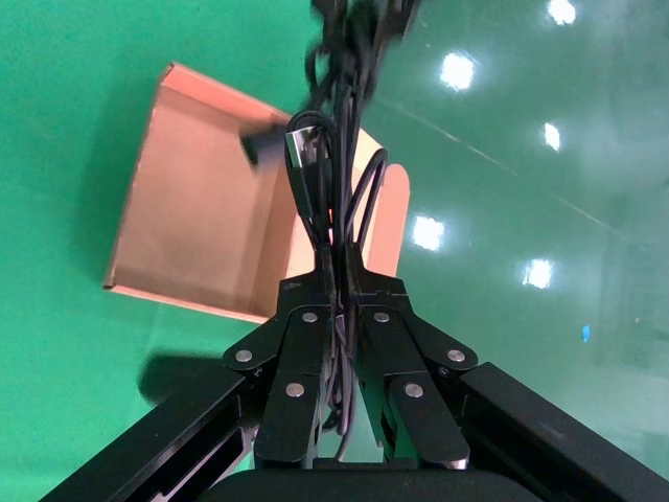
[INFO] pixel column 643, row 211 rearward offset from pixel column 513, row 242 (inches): 13.9
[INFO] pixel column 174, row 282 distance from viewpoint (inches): 19.3
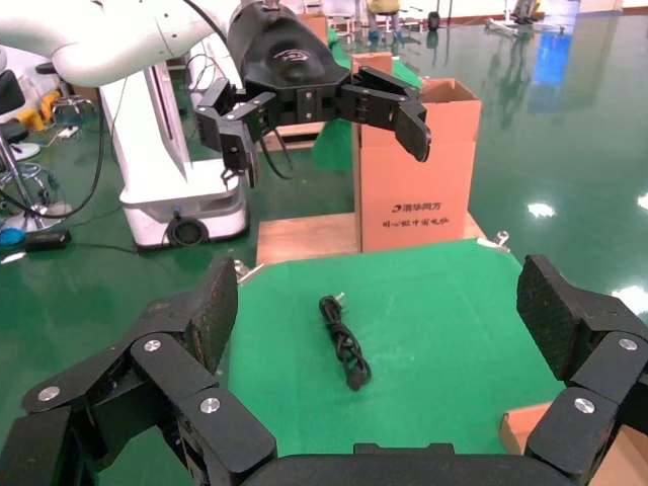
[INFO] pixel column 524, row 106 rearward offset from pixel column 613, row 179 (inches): 38.9
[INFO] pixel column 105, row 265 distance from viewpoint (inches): 88.3
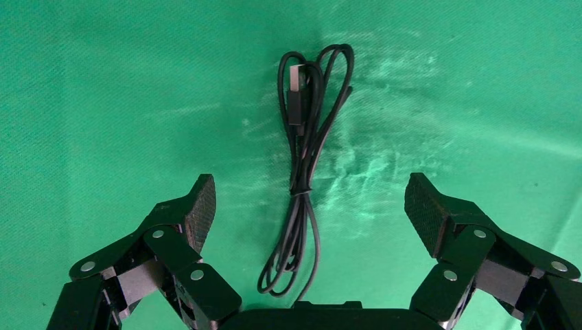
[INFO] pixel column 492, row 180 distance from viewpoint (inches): 8.0
